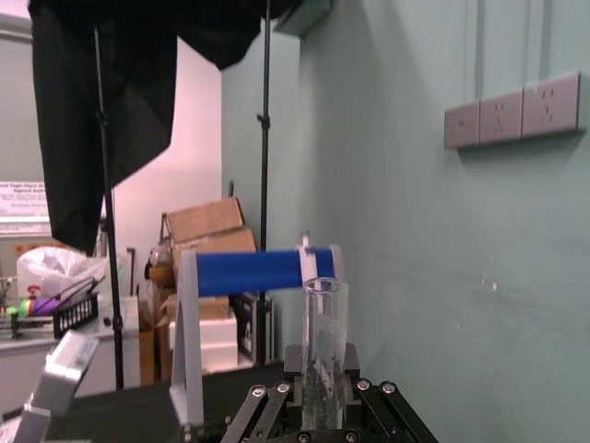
Query: For this image, determine the depth of the surface at x=524, y=151. Answer in m.
Result: 0.69m or so.
Query: The surface at x=430, y=56 is how far from the camera (m)?
Result: 0.88m from the camera.
Query: Is the distance from the camera to the surface at x=92, y=80 greater than the distance to the surface at x=26, y=81? Write 1 for yes and 0 for no.
Result: 0
Query: Is the surface at x=199, y=127 less than 1.3m out from the lens? Write 1 for yes and 0 for no.
Result: 0
